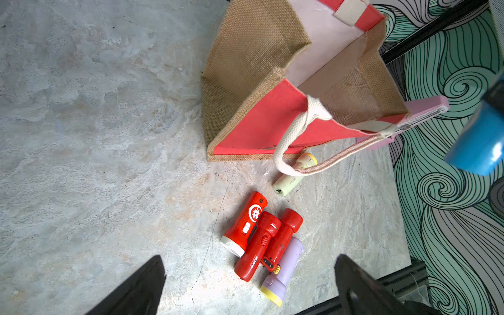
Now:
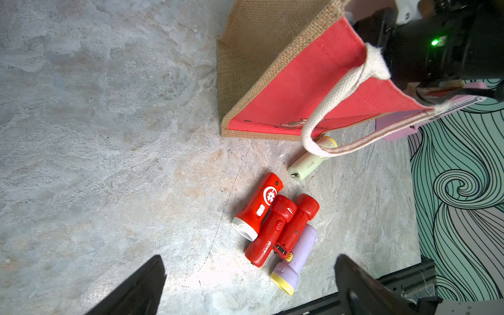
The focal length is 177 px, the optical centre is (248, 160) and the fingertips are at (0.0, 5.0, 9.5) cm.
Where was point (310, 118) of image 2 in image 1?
[277, 147]
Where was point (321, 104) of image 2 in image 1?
[283, 138]
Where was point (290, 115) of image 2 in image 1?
[264, 143]
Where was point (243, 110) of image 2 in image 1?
[223, 140]
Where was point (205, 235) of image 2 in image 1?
[196, 255]
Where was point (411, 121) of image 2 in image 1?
[367, 143]
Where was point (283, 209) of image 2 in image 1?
[267, 225]
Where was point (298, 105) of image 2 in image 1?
[268, 136]
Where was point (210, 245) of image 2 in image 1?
[201, 263]
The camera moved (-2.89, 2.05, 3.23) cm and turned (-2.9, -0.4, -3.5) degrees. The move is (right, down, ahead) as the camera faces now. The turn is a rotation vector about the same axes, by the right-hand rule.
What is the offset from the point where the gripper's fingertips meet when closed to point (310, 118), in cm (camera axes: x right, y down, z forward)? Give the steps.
In image 1: (277, 147)
Lens distortion: small
With the camera's turn undone = (277, 147) rotated by (2.9, 0.4, 3.5) degrees = (279, 140)
Shift in x = 279 - 310 = -31 px
Pixels from centre = 279 - 248 = 31 px
Depth = (focal length * move right - pixels from centre * move ahead) / shift = (177 * (-2.89) - 31 * 3.23) / (-31) = (-511.53 - 100.13) / (-31) = -611.66 / (-31) = 19.7 cm
Right of the camera ~ 6.9 cm
Down from the camera ~ -4.4 cm
Offset = (right, down, depth) - fingertips = (6.9, -4.4, 19.7) - (0.0, 5.0, 9.5) = (6.9, -9.4, 10.2) cm
Between the fingers? no
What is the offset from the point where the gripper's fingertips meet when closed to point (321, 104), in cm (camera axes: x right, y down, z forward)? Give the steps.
In image 1: (283, 138)
Lens distortion: small
With the camera's turn undone = (283, 138) rotated by (2.9, 0.4, 3.5) degrees = (286, 131)
Shift in x = 286 - 321 = -35 px
Pixels from centre = 286 - 248 = 38 px
Depth = (focal length * move right - pixels from centre * move ahead) / shift = (177 * (-2.89) - 38 * 3.23) / (-35) = (-511.53 - 122.74) / (-35) = -634.27 / (-35) = 18.1 cm
Right of the camera ~ 7.5 cm
Down from the camera ~ -5.4 cm
Offset = (right, down, depth) - fingertips = (7.5, -5.4, 18.1) - (0.0, 5.0, 9.5) = (7.5, -10.4, 8.6) cm
Between the fingers? no
